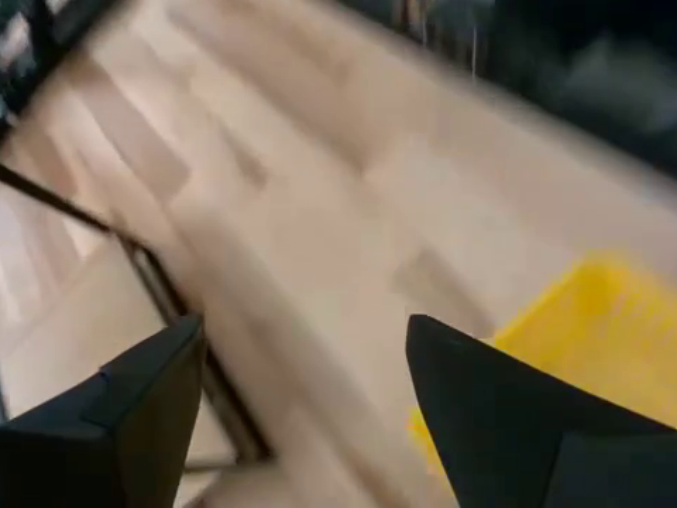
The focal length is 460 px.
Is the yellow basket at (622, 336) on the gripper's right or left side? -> right
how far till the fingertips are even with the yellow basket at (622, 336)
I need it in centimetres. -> 9.6
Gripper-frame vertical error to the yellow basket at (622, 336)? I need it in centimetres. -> down: 5.5
